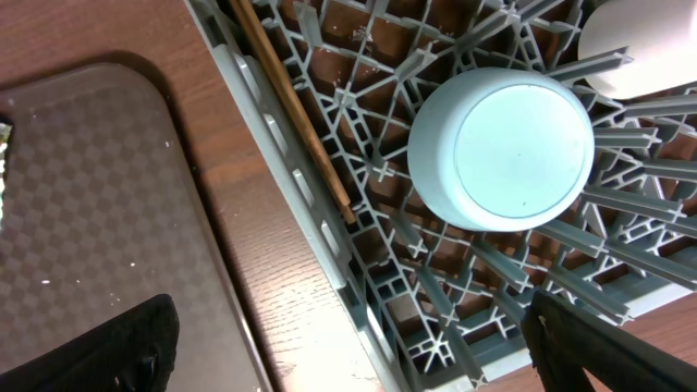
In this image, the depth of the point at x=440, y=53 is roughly 0.278 meters.
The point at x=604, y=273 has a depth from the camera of 0.324 meters.
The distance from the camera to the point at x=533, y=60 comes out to 0.281 meters.
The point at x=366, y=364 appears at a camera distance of 0.338 meters.
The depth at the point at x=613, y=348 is 0.065 meters.
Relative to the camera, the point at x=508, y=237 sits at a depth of 0.314 meters.
